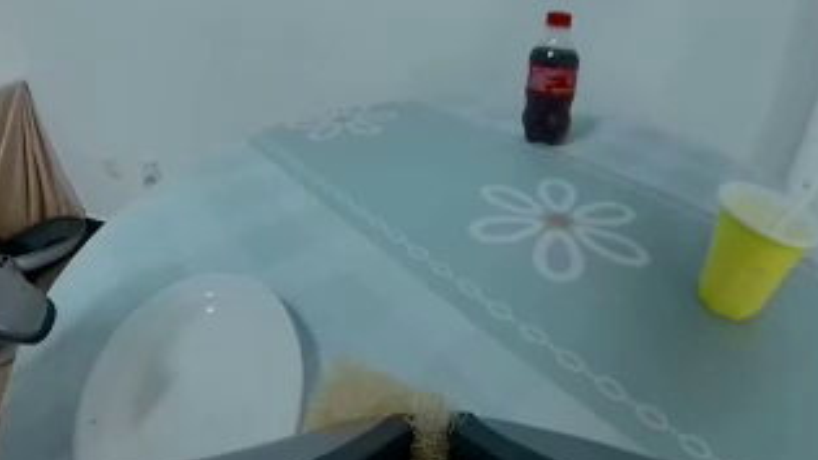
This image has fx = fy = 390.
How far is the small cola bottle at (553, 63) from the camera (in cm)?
46.8
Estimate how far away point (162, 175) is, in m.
1.203
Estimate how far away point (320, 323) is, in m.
0.238
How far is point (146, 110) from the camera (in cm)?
107.0
